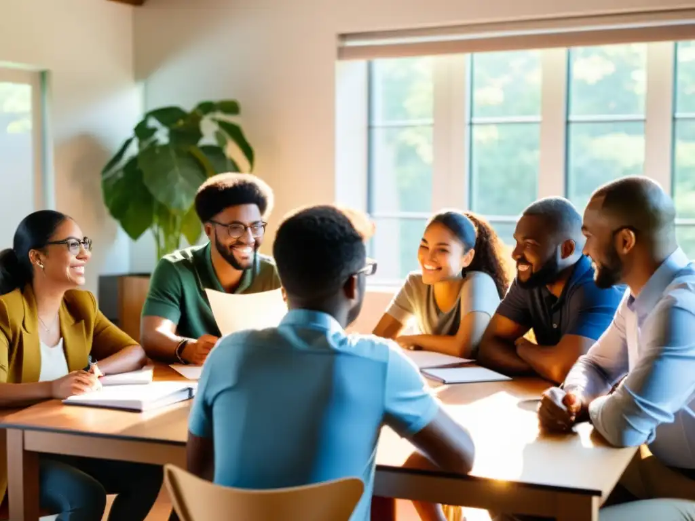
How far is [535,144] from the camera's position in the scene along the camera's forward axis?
484 centimetres

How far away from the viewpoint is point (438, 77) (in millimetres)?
5023

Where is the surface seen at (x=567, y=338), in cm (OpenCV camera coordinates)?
(65, 23, 271)

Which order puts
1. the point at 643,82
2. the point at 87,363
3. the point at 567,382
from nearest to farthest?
1. the point at 567,382
2. the point at 87,363
3. the point at 643,82

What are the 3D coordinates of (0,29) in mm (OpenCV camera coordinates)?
(-1747, -1163, 4656)

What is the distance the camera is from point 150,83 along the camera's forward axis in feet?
18.4

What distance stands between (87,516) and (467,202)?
305 centimetres

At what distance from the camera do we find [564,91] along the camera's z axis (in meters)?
4.69

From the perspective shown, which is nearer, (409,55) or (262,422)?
(262,422)

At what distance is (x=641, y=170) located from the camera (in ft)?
15.1

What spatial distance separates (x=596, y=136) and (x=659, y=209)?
2692 millimetres

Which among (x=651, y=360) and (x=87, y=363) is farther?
(x=87, y=363)

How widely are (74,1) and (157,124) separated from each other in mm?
837

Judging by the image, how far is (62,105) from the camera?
5086 millimetres

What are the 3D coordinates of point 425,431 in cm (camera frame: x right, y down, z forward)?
(15, 33, 175)

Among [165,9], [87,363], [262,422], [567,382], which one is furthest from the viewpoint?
[165,9]

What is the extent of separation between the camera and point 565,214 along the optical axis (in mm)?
2811

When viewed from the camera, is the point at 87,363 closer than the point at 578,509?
No

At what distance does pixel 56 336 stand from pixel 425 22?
284cm

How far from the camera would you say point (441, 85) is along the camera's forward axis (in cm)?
502

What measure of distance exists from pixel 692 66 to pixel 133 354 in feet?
10.2

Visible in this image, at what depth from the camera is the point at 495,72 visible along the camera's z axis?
493 centimetres

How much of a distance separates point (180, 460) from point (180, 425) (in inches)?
4.5
